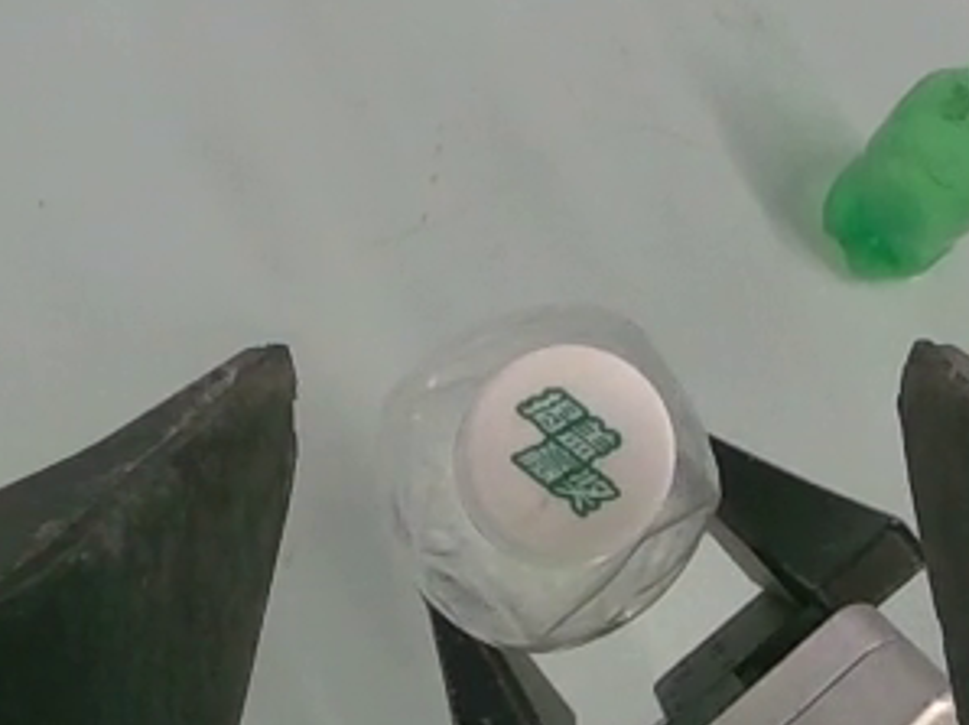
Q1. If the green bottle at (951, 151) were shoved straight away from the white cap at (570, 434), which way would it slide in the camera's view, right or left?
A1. right

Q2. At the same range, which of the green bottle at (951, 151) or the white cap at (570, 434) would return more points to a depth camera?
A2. the green bottle

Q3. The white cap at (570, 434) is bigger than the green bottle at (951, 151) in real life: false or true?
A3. false

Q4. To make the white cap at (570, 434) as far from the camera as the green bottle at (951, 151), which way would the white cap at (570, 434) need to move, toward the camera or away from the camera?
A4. away from the camera

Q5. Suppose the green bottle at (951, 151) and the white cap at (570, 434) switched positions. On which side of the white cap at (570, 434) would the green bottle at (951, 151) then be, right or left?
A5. left

